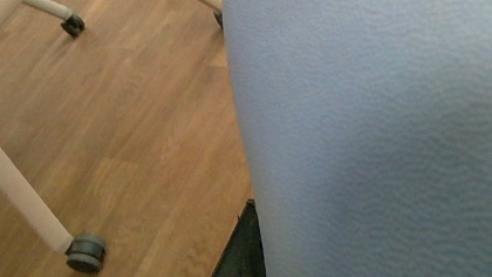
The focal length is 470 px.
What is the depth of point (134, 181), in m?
0.79
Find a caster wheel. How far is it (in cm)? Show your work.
Location: (86, 255)
Opposite edges: (81, 272), (90, 235)
Apparent span = sqrt((90 - 81)^2 + (272 - 235)^2) = 38 px
True span: about 5.4 cm
Depth = focal length * true span / apparent span = 470 * 5.4 / 38 = 66.8 cm
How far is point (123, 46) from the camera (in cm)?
114.0
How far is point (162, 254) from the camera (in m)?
0.67
